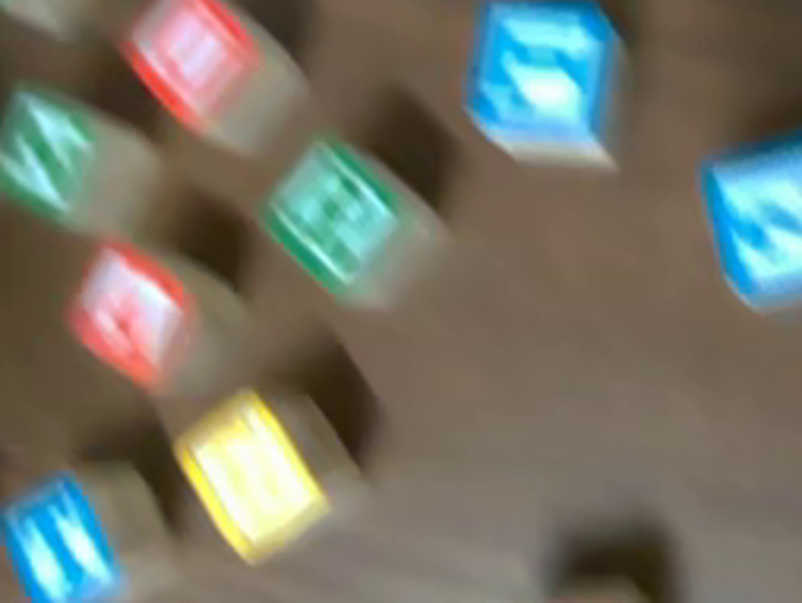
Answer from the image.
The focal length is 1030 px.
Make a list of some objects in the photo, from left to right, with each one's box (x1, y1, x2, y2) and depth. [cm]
1. red cube: [69, 240, 243, 395]; 27.8 cm
2. yellow cube: [177, 391, 357, 562]; 26.5 cm
3. green cube: [265, 139, 442, 306]; 26.2 cm

